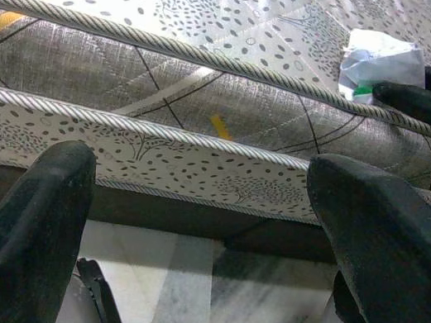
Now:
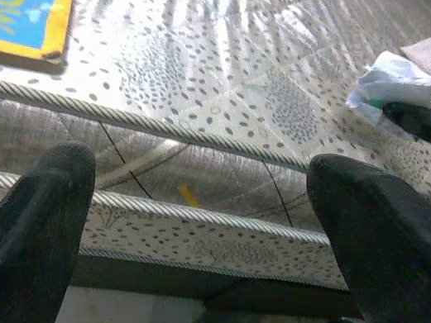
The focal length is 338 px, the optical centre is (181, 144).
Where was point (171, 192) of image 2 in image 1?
[203, 121]
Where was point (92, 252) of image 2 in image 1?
[121, 185]
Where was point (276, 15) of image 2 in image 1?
out of view
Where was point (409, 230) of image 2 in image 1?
on the gripper
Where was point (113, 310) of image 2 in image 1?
[139, 245]
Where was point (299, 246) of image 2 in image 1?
hidden
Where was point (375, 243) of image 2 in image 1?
on the gripper
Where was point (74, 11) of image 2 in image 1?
out of view
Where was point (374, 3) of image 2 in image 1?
out of view
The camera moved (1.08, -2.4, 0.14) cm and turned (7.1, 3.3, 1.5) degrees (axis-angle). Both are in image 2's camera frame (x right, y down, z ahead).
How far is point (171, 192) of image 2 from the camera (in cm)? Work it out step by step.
Match in image 1: (203, 121)
Lens distortion: small
Without the rotation = (203, 121) rotated by (-7.1, -3.3, -1.5) degrees = (183, 163)
Disparity in y = 163 - 192 = -29 px
Pixels from centre = 163 - 144 = 19 px
Depth = (focal length * move down - pixels from centre * move ahead) / disparity = (338 * (-2.4) - 19 * 0.14) / (-29) = (-811.2 - 2.66) / (-29) = -813.86 / (-29) = 28.1 cm
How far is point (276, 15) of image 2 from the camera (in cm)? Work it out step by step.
Match in image 1: out of view, so can't triangulate
Depth ≈ 47.5 cm
